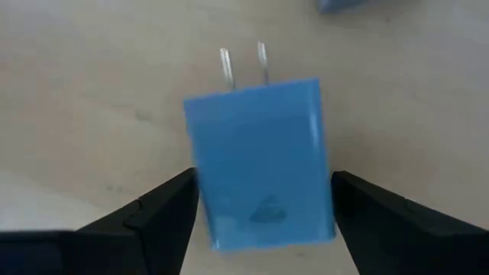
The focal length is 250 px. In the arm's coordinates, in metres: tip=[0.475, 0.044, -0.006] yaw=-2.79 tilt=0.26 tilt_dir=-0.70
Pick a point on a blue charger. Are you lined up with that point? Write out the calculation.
Blue charger: at (260, 165)
Spot straight below the gripper: (267, 177)
Offset right in the image ≈ -0.002 m
Offset up in the image ≈ 0.010 m
Image right, in the arm's axes = (cos(yaw), sin(yaw)) = (cos(-2.79), sin(-2.79)) = (-0.939, -0.344)
Image up, in the arm's axes = (-sin(yaw), cos(yaw)) = (0.344, -0.939)
Move = offset right · image right + offset up · image up = -0.002 · (-0.939, -0.344) + 0.010 · (0.344, -0.939) = (0.005, -0.009) m
Goal = tip + move = (0.475, 0.044) + (0.005, -0.009) = (0.480, 0.035) m
Length of the move = √(0.005² + (-0.009)²) = 0.010 m
Lined up (within 0.02 m)? 0.010 < 0.02, so yes
